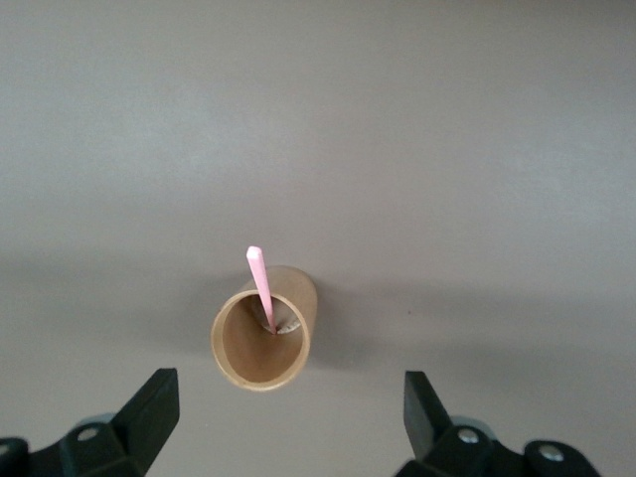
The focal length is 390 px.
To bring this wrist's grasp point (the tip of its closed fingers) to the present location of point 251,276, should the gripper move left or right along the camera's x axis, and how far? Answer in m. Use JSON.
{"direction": "left", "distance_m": 0.065}

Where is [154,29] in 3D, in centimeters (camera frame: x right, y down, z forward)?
(-17.6, -22.3, 40.4)

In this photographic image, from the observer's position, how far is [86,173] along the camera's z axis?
42.3 centimetres

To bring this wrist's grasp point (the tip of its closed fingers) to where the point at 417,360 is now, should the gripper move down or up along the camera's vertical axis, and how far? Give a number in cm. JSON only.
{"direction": "down", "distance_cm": 7.5}

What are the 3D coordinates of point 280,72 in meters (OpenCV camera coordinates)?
(-0.042, -0.177, 0.403)

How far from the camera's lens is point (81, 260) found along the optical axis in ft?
1.422

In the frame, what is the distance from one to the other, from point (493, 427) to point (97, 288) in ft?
1.567

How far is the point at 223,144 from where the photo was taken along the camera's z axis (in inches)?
16.26

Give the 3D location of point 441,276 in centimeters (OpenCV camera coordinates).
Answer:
(13.2, 4.0, 41.8)

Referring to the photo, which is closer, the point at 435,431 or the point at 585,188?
the point at 435,431

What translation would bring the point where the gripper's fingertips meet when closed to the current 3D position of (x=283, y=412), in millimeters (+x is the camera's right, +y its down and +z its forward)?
(-32, 140, 279)

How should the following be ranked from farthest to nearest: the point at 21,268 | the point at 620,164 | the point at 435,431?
the point at 21,268, the point at 620,164, the point at 435,431

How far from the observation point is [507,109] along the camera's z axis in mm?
397

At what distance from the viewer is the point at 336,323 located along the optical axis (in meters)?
0.428

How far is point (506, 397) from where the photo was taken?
16.87 inches

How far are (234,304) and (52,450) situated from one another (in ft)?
0.663

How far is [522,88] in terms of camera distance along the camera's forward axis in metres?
0.394

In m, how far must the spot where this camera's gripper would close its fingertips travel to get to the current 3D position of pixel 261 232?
0.271

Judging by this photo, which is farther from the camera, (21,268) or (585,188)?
(21,268)

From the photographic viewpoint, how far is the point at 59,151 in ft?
1.383

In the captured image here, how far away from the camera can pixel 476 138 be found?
0.401 metres

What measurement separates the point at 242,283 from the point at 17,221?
267mm

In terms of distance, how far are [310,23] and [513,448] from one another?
0.519m

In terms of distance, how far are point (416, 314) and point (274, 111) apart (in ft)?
0.878

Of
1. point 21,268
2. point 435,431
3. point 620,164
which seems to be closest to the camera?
point 435,431

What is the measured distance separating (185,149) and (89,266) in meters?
0.174
